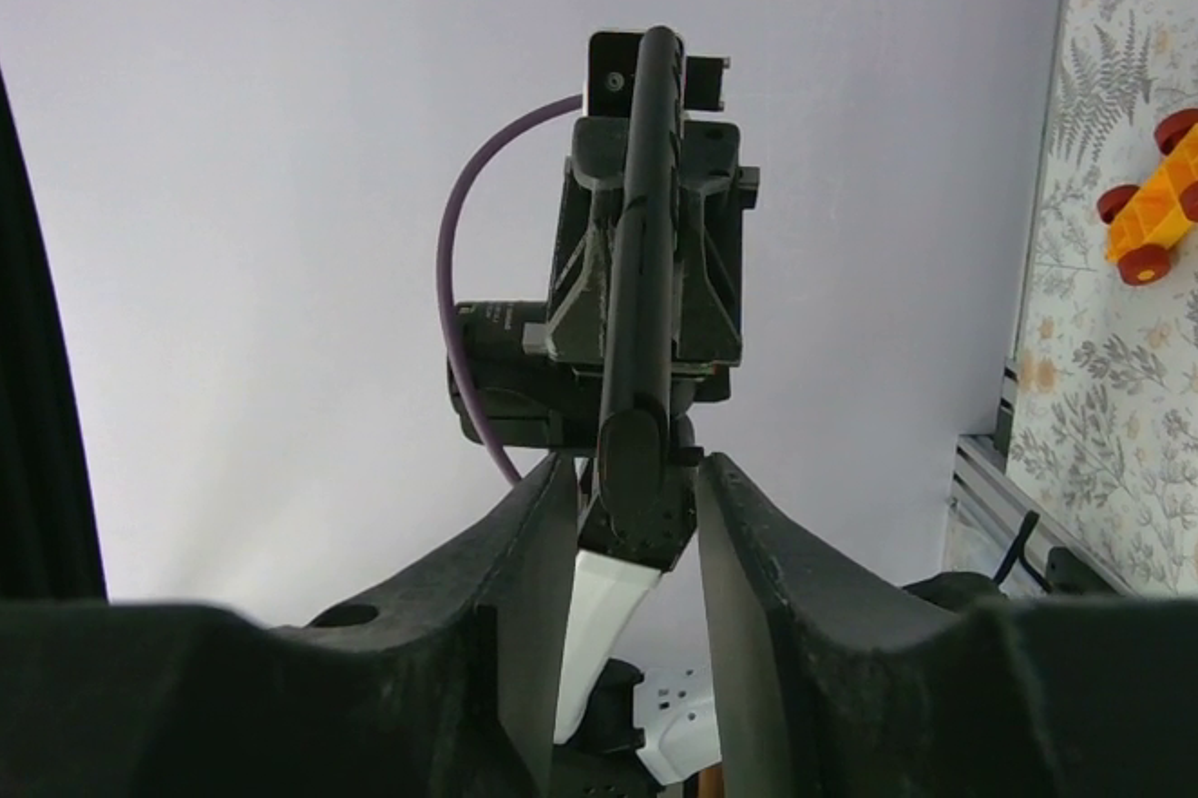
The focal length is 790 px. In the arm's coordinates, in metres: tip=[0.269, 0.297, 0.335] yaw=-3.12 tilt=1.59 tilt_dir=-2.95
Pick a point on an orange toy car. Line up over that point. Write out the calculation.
Orange toy car: at (1189, 192)
Spot straight below the gripper: right of the image
Gap right in the image ≈ 0.243 m (measured parallel to the ground, though from here the point appears left of the landing spot)
Gap up in the image ≈ 0.178 m
Image right, in the arm's axes = (cos(yaw), sin(yaw)) = (cos(-3.12), sin(-3.12)) = (-1.000, -0.022)
Image up, in the arm's axes = (-sin(yaw), cos(yaw)) = (0.022, -1.000)
Move = gap right * image right + gap up * image up = 0.243 * (-1.000, -0.022) + 0.178 * (0.022, -1.000) = (-0.239, -0.183) m
New position = tip + move = (0.269, 0.297) + (-0.239, -0.183) = (0.030, 0.114) m
Length of the move = sqrt((-0.239)^2 + (-0.183)^2) = 0.301 m
Lined up already (within 0.02 m)? 0.301 >= 0.02, so no
